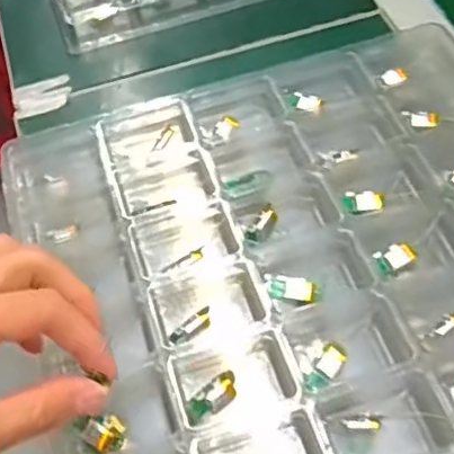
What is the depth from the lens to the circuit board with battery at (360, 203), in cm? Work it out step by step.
Edges: (343, 204), (384, 200)
Actual size across the view: about 2.4 cm
Size in pixels = sqrt((384 - 343)^2 + (204 - 200)^2) = 41 px
Focal length: about 650 px
Depth = focal length * actual size / size in pixels = 650 * 2.4 / 41 = 38.0 cm
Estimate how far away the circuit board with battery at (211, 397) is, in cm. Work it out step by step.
Edges: (188, 419), (235, 379)
Actual size across the view: about 3.0 cm
Size in pixels = sqrt((235 - 188)^2 + (419 - 379)^2) = 62 px
Depth = focal length * actual size / size in pixels = 650 * 3.0 / 62 = 31.5 cm
